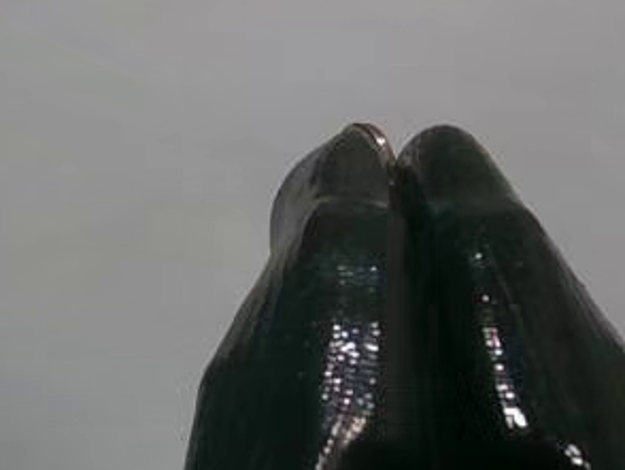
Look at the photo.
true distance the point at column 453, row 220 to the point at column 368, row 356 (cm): 1.6
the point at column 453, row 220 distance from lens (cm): 7.3
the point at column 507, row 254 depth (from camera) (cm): 6.9
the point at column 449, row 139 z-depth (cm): 9.4
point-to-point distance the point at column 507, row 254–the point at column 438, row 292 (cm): 0.6
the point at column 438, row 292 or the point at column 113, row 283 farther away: point at column 113, row 283
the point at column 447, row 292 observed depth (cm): 6.9
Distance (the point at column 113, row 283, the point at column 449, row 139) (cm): 15.9
